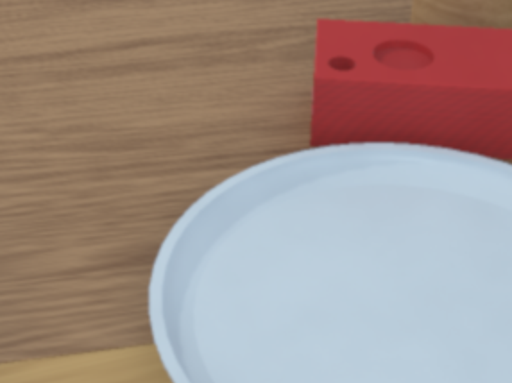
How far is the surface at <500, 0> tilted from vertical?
roughly 0°
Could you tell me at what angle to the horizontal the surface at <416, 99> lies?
roughly 90°
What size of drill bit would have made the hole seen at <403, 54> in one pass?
roughly 2.5 centimetres
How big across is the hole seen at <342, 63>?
roughly 1.2 centimetres
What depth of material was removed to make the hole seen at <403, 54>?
roughly 0.4 centimetres
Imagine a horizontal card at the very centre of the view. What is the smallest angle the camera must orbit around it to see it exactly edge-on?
roughly 37°
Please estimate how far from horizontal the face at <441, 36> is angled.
roughly 0°
